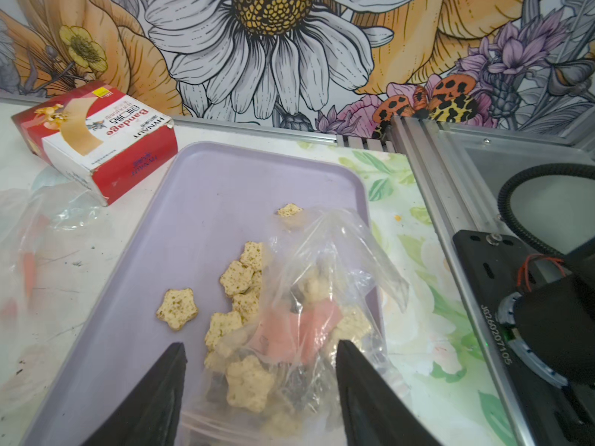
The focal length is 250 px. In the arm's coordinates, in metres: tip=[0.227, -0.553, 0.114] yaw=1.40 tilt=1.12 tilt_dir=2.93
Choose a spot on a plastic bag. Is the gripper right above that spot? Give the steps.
Plastic bag: at (267, 400)
Spot straight below the gripper: (252, 383)
Gap right in the picture ≈ 0.010 m
Gap up in the picture ≈ -0.008 m
Picture right, in the arm's axes = (cos(yaw), sin(yaw)) = (cos(1.40), sin(1.40)) = (0.170, 0.985)
Picture up, in the arm's axes = (-sin(yaw), cos(yaw)) = (-0.985, 0.170)
Move = gap right × picture right + gap up × picture up = 0.010 × (0.170, 0.985) + (-0.008) × (-0.985, 0.170) = (0.010, 0.008) m
Goal = tip + move = (0.227, -0.553) + (0.010, 0.008) = (0.237, -0.545) m
Distance to move = √(0.010² + 0.008²) = 0.013 m
Lined up (within 0.02 m)? 0.013 < 0.02, so yes
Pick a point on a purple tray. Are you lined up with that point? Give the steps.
Purple tray: at (225, 187)
Spot straight below the gripper: (252, 383)
Gap right in the picture ≈ -0.036 m
Gap up in the picture ≈ 0.180 m
Picture right, in the arm's axes = (cos(yaw), sin(yaw)) = (cos(1.40), sin(1.40)) = (0.170, 0.985)
Picture up, in the arm's axes = (-sin(yaw), cos(yaw)) = (-0.985, 0.170)
Move = gap right × picture right + gap up × picture up = -0.036 × (0.170, 0.985) + 0.180 × (-0.985, 0.170) = (-0.183, -0.005) m
Goal = tip + move = (0.227, -0.553) + (-0.183, -0.005) = (0.044, -0.558) m
Distance to move = √((-0.183)² + (-0.005)²) = 0.183 m
Lined up (within 0.02 m)? 0.183 ≥ 0.02, so no
